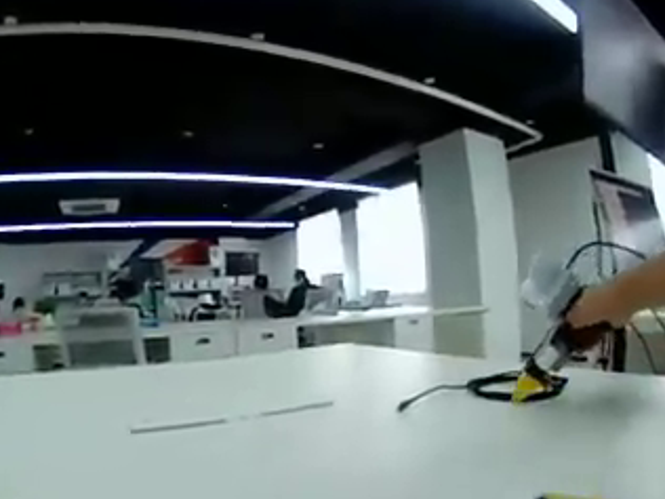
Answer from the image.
### Between the spot at pixel (316, 426) and the spot at pixel (68, 354), which is further from where the shot was taken?
Looks like the spot at pixel (68, 354).

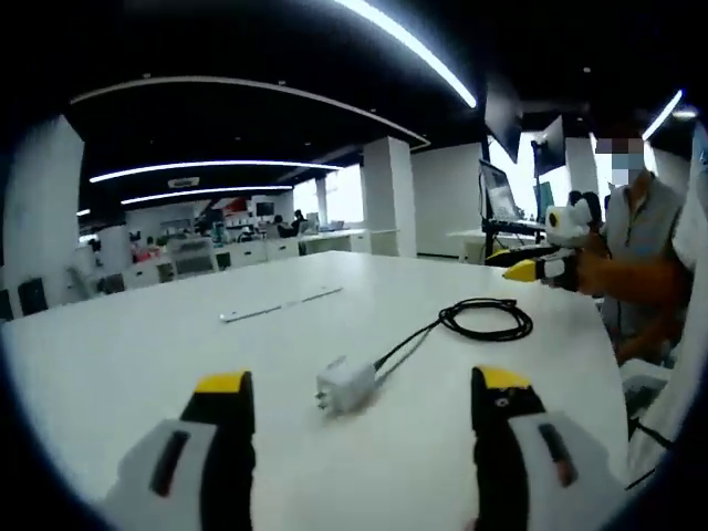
### Between the spot at pixel (288, 212) and the spot at pixel (530, 291), which is further from where the shot was taken?
Looks like the spot at pixel (288, 212).

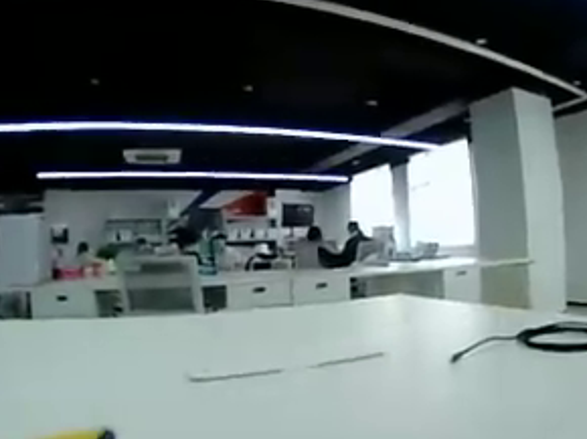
### Between the spot at pixel (442, 73) and the spot at pixel (304, 219), which is further from where the shot was taken?
Looks like the spot at pixel (304, 219).

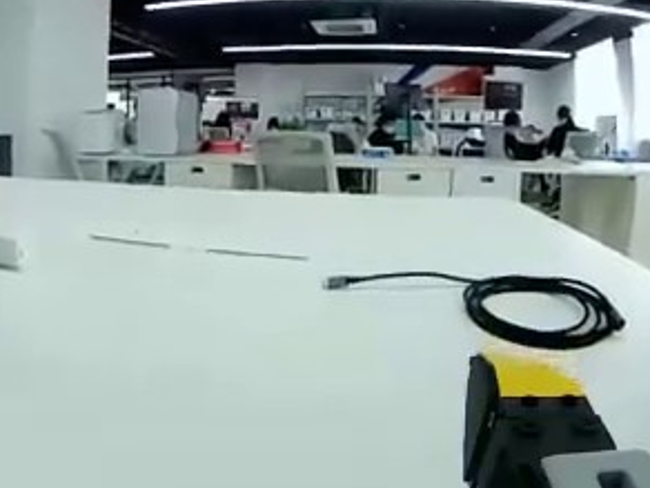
### Between the spot at pixel (486, 466) and the spot at pixel (205, 150), which is further from where the shot was taken?
Looks like the spot at pixel (205, 150).

